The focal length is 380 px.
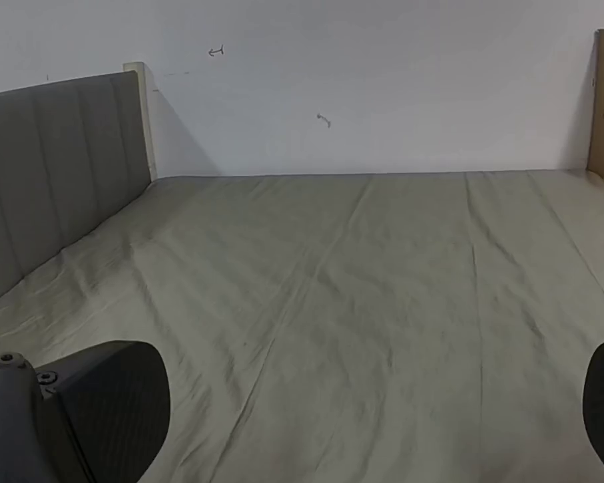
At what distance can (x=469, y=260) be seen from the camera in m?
0.630

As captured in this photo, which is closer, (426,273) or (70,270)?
(426,273)

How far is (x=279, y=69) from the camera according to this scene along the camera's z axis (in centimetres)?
104.6

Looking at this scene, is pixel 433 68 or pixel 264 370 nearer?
pixel 264 370

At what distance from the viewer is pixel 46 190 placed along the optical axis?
72.3 centimetres

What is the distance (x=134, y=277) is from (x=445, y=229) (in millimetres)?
620

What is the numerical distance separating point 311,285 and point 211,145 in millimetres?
745

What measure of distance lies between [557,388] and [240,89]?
109.0 centimetres

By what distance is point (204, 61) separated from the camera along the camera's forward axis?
1.061m

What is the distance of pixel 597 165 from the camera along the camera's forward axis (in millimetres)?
971

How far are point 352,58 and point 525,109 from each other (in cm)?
58.3

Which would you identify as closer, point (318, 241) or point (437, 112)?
point (318, 241)

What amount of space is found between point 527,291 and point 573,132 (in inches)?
33.53

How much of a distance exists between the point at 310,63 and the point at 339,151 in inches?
11.24

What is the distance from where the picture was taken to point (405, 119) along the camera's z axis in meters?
1.065

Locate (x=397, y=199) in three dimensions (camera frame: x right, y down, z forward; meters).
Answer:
(0.239, -0.103, 0.920)

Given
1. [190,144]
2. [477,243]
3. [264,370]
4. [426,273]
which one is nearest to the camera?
[264,370]

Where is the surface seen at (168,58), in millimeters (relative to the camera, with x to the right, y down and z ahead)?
(-447, -552, 1068)

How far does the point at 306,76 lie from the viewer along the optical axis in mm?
1045

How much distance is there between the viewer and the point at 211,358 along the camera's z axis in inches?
18.97

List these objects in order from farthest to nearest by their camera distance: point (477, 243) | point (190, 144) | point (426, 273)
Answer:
1. point (190, 144)
2. point (477, 243)
3. point (426, 273)

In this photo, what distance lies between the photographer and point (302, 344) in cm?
49.6

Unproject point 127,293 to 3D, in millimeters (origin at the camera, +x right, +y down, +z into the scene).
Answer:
(-299, 98, 617)
